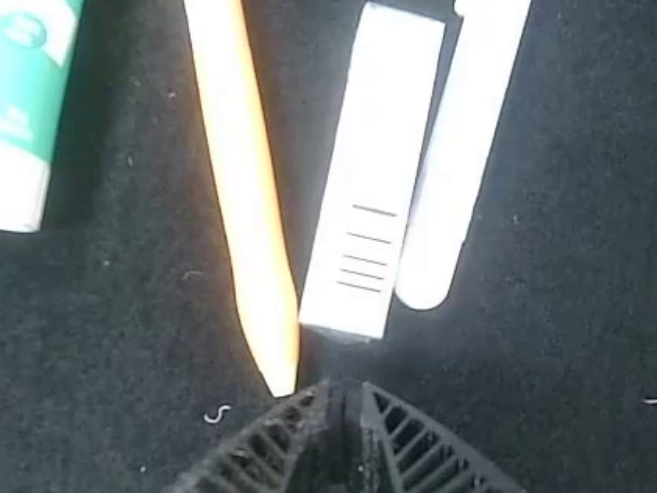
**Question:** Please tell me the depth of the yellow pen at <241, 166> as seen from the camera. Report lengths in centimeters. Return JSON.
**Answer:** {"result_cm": 13.4}

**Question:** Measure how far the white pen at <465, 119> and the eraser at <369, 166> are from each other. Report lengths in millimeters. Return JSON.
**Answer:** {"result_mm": 25}

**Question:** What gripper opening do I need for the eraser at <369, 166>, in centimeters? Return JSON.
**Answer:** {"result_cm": 1.6}

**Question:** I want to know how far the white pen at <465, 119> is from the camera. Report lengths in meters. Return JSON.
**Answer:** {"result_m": 0.140}

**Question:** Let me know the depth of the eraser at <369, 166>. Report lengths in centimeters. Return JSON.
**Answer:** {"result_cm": 12.8}

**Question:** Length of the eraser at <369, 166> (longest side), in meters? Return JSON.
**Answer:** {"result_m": 0.060}

